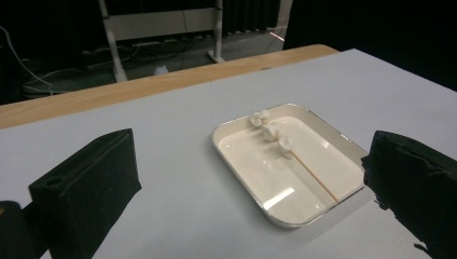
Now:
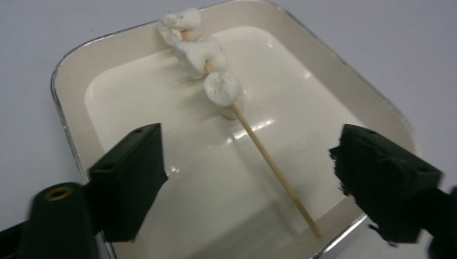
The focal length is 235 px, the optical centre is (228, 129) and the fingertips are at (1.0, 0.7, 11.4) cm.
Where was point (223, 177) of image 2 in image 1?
[290, 183]
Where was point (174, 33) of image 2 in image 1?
[258, 120]
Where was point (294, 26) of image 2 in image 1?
[313, 116]
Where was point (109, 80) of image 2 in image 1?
[227, 140]
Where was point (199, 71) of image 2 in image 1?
[273, 137]
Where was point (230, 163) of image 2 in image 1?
[292, 178]
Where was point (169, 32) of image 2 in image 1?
[255, 120]
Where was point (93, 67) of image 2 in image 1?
[222, 134]
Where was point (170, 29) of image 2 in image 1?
[256, 119]
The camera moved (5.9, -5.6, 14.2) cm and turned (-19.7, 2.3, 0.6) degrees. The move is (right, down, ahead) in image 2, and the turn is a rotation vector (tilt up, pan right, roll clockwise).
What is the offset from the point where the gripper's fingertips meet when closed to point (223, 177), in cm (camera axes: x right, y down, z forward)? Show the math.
In image 1: (290, 183)
Lens distortion: small
With the camera's turn undone = (290, 183) rotated by (19.7, -2.3, -0.6) degrees = (279, 100)
Shift in y = 100 - 177 = -77 px
Pixels from centre = 100 - 129 = -29 px
Depth = (focal length * move down - pixels from centre * move ahead) / shift = (235 * (-5.6) - (-29) * 14.2) / (-77) = (-1316 - (-411.8)) / (-77) = -904.2 / (-77) = 11.7 cm
Right of the camera = (x - centre x) * depth / focal length = (223 - 228) * 11.7 / 235 = -0.2 cm
Down from the camera = (y - centre y) * depth / focal length = (177 - 129) * 11.7 / 235 = 2.4 cm
From the fingertips = (right, down, depth) - fingertips = (-0.2, 2.4, 11.7) - (1.0, 0.7, 11.4) = (-1.2, 1.7, 0.3) cm
Between the fingers? maybe
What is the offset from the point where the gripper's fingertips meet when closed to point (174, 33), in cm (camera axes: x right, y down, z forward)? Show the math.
In image 1: (258, 120)
Lens distortion: small
With the camera's turn undone = (258, 120) rotated by (19.7, -2.3, -0.6) degrees = (250, 34)
Shift in x = 250 - 174 = 76 px
Pixels from centre = 250 - 228 = 22 px
Depth = (focal length * move right - pixels from centre * move ahead) / shift = (235 * 5.9 - 22 * 14.2) / 76 = (1386.5 - 312.4) / 76 = 1074.1 / 76 = 14.1 cm
Right of the camera = (x - centre x) * depth / focal length = (174 - 228) * 14.1 / 235 = -3.2 cm
Down from the camera = (y - centre y) * depth / focal length = (33 - 129) * 14.1 / 235 = -5.8 cm
From the fingertips = (right, down, depth) - fingertips = (-3.2, -5.8, 14.1) - (1.0, 0.7, 11.4) = (-4.2, -6.5, 2.7) cm
Between the fingers? no
